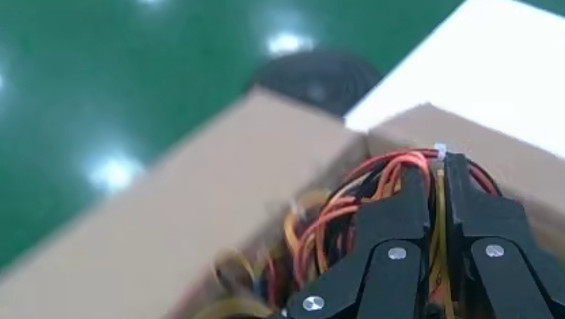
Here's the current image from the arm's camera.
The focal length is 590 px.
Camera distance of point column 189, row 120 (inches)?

76.8 in

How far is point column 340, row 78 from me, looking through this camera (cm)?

142.3 cm

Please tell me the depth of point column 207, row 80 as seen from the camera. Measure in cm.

206.1 cm

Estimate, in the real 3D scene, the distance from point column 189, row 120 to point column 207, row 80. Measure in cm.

18.3 cm

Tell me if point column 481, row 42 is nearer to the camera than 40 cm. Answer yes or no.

no

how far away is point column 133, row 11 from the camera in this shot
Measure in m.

2.309 m

